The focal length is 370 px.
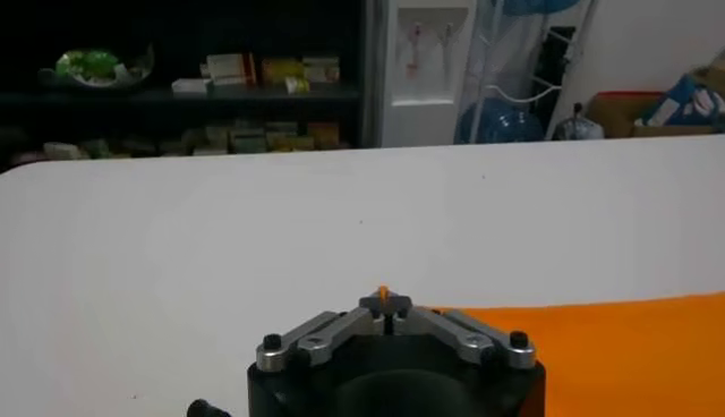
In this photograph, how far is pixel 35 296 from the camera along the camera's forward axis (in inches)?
9.51

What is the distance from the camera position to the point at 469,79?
165.4 cm

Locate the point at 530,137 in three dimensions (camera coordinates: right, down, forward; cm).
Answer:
(69.4, -31.7, 153.9)

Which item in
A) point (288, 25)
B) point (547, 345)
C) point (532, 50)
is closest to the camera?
point (547, 345)

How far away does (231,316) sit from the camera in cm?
23.2

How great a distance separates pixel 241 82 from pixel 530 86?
1263 millimetres

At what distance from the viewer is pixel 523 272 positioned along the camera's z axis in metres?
0.265

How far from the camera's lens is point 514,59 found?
65.85 inches

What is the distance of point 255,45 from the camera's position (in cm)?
152.1

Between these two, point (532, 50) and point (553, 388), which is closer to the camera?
point (553, 388)

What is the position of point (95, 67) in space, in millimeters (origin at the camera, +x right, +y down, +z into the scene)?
(-933, -513, 1293)

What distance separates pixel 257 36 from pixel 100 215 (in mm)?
1410

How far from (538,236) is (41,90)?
1.768 meters

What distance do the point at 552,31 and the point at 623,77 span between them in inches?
21.50

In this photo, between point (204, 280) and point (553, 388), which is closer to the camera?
point (553, 388)

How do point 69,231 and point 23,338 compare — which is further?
point 69,231

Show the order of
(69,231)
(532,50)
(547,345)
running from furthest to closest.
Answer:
(532,50)
(69,231)
(547,345)

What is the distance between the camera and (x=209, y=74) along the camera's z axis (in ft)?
4.742

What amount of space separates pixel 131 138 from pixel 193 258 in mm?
1691

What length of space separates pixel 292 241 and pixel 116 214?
154 mm

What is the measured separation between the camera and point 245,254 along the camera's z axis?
0.275 meters

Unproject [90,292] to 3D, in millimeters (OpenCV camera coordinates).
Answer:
(-180, 52, 245)

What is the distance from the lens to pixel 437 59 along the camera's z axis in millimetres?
1300
